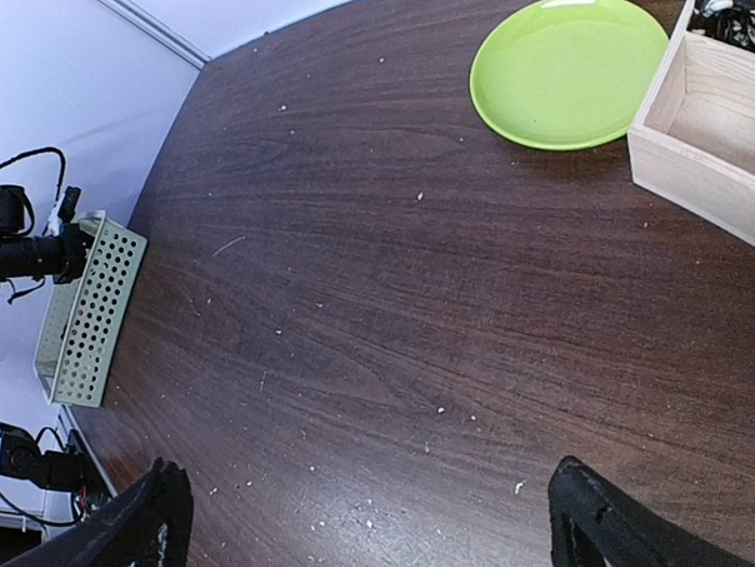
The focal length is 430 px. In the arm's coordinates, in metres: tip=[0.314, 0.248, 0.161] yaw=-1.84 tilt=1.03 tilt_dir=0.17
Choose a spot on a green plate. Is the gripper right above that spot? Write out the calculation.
Green plate: at (561, 75)
Going straight down, the gripper lands at: (529, 466)
Gap right in the picture ≈ 0.078 m
Gap up in the picture ≈ 0.243 m
Picture right, in the arm's axes = (cos(yaw), sin(yaw)) = (cos(-1.84), sin(-1.84)) = (-0.266, -0.964)
Picture up, in the arm's axes = (-sin(yaw), cos(yaw)) = (0.964, -0.266)
Move = gap right × picture right + gap up × picture up = 0.078 × (-0.266, -0.964) + 0.243 × (0.964, -0.266) = (0.214, -0.140) m
New position = tip + move = (0.314, 0.248) + (0.214, -0.140) = (0.528, 0.108) m
Length of the move = √(0.214² + (-0.140)²) = 0.256 m
Lined up (within 0.02 m)? 0.256 ≥ 0.02, so no
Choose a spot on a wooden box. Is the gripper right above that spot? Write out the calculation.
Wooden box: at (693, 132)
Going straight down, the gripper lands at: (529, 466)
Gap right in the picture ≈ 0.144 m
Gap up in the picture ≈ 0.164 m
Picture right, in the arm's axes = (cos(yaw), sin(yaw)) = (cos(-1.84), sin(-1.84)) = (-0.266, -0.964)
Picture up, in the arm's axes = (-sin(yaw), cos(yaw)) = (0.964, -0.266)
Move = gap right × picture right + gap up × picture up = 0.144 × (-0.266, -0.964) + 0.164 × (0.964, -0.266) = (0.120, -0.182) m
New position = tip + move = (0.314, 0.248) + (0.120, -0.182) = (0.434, 0.066) m
Length of the move = √(0.120² + (-0.182)²) = 0.218 m
Lined up (within 0.02 m)? 0.218 ≥ 0.02, so no
